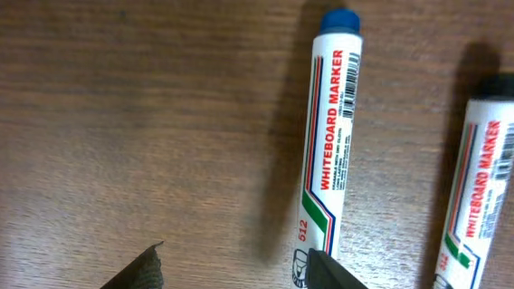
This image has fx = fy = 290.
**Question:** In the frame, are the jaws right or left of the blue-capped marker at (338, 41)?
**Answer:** Left.

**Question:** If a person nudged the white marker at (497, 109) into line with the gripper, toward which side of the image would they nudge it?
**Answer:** Left.

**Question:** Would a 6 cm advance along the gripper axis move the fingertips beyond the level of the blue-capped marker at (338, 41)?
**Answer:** Yes.

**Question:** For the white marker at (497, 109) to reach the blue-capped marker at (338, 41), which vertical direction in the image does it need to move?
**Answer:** Up.

